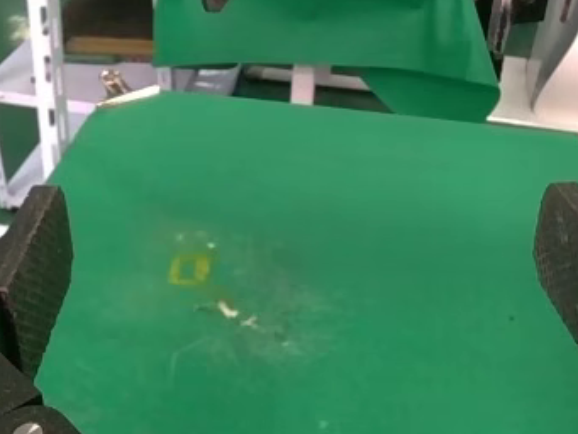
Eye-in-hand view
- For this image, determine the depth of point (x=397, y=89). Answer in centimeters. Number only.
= 139.2
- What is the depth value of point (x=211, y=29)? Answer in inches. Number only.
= 54.0
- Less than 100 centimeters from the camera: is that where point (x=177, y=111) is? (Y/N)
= Y
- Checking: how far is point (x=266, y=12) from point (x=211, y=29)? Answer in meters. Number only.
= 0.111
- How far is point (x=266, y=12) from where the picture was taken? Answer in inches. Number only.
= 53.4
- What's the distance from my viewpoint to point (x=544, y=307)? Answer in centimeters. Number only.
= 58.4
